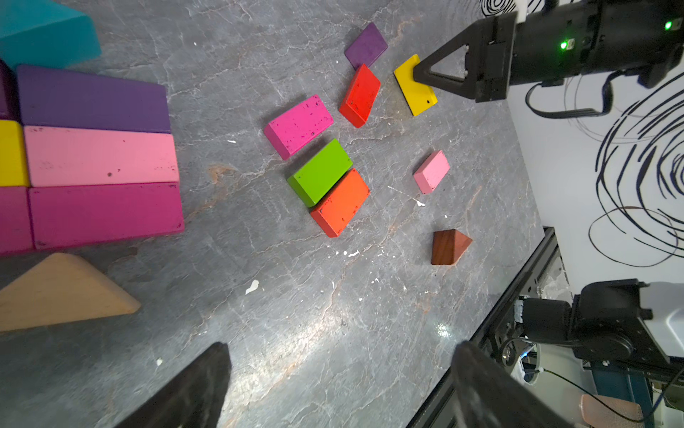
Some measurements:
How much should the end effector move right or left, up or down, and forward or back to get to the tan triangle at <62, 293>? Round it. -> left 0.12 meters, up 0.01 meters and forward 0.02 meters
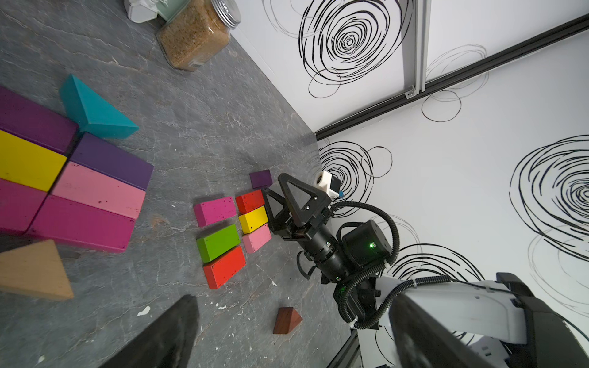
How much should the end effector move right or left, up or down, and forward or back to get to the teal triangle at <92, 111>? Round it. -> left 0.17 meters, up 0.06 meters and forward 0.12 meters
